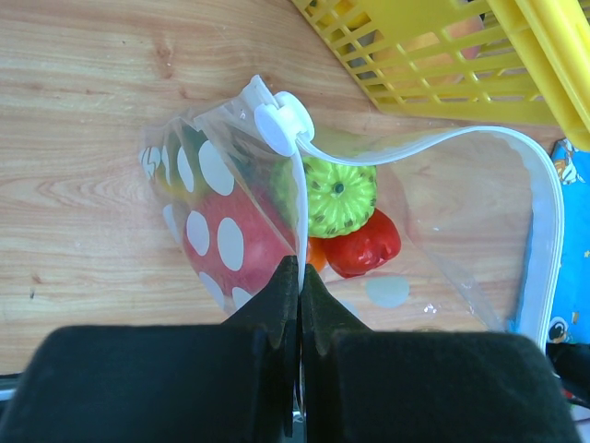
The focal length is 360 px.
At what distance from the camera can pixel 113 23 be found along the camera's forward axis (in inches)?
11.64

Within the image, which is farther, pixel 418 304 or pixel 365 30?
pixel 418 304

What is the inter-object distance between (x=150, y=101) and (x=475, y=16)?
10.17 inches

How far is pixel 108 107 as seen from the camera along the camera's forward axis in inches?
12.02

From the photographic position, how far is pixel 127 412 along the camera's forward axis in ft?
0.097

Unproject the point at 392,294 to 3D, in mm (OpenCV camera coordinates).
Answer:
(107, 82, 421)

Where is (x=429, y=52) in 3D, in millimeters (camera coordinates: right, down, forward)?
(79, -107, 221)

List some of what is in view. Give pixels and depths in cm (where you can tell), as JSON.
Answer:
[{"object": "white slider", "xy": [278, 125]}, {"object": "zip-top bag", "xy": [443, 213], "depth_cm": 43.2}, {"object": "green ridged fruit", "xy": [339, 196], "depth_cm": 23.7}, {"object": "red pepper", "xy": [363, 246], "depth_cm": 27.7}, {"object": "zipper", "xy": [553, 221]}]

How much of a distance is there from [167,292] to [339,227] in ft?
0.644

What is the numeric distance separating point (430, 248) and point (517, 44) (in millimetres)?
310

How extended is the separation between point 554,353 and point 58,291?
0.610 m

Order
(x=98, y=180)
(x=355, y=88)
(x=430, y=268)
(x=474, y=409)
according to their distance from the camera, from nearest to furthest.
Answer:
(x=474, y=409) → (x=98, y=180) → (x=355, y=88) → (x=430, y=268)

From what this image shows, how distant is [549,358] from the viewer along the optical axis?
495 millimetres

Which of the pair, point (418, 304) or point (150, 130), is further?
point (418, 304)

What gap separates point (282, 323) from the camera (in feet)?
0.272

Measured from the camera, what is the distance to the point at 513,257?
1.539ft

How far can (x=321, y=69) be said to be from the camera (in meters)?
0.350

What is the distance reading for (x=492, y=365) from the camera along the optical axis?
0.107 feet
